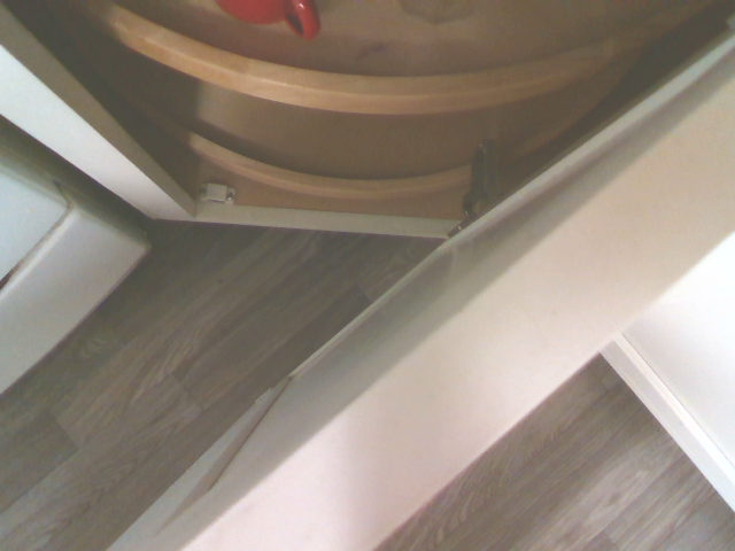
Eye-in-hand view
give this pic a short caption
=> open corner cabinet seen from above
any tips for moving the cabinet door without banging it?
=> hold it by its free edge and swing it slowly so the hinge isn't strained.
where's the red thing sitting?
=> it's on the upper curved-edge shelf inside the cabinet.
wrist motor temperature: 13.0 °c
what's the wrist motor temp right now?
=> 13.0 °c
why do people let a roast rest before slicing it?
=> resting lets the juices settle back into the meat so less runs out when you cut it.
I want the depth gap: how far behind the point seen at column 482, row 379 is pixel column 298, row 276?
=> 801 mm
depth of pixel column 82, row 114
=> 438 mm
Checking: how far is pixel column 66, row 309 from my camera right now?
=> 735 mm
